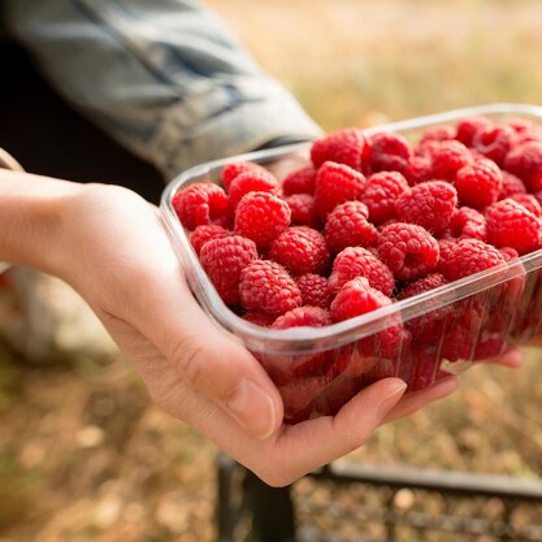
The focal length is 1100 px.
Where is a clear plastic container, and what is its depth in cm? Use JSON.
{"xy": [450, 307], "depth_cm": 36.8}
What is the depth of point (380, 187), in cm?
39.8
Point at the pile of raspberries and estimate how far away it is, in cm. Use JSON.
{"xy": [394, 215], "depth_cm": 39.6}
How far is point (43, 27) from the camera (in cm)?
47.4
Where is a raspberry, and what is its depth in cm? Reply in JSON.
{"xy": [228, 264], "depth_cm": 35.9}
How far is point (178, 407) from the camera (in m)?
0.365
